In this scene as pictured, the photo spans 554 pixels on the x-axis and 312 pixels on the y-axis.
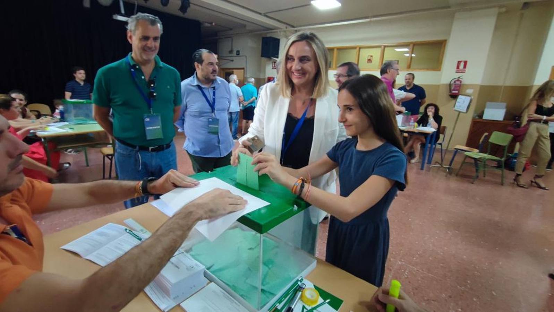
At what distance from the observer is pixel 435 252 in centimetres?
231

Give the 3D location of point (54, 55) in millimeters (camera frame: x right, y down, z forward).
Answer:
(-5979, -2701, 6758)

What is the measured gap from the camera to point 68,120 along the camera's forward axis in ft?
12.6

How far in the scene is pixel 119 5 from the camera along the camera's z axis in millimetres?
7223

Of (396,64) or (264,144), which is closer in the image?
(264,144)

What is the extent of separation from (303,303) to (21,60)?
29.2ft

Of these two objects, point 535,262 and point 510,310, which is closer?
point 510,310

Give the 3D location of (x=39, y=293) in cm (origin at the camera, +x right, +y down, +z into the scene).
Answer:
(-47, 27, 50)

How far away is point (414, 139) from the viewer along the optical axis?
5445mm

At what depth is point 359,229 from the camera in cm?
107

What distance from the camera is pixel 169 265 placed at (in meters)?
0.83

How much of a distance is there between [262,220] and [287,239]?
324 mm

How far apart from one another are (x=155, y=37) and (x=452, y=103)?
705 cm

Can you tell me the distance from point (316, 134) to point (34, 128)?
352cm

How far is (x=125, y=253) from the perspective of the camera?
0.55m

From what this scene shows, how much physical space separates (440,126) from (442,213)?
3185 mm

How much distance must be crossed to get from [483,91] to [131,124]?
7.75 meters

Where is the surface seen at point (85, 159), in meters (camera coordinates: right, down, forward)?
(-3.29, 0.07, 4.32)

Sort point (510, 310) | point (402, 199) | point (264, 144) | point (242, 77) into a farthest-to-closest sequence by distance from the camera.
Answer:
point (242, 77) > point (402, 199) > point (510, 310) > point (264, 144)

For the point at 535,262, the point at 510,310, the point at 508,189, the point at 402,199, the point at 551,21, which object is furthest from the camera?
the point at 551,21

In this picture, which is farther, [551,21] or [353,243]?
[551,21]

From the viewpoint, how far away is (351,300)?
2.60ft

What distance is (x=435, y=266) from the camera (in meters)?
2.12
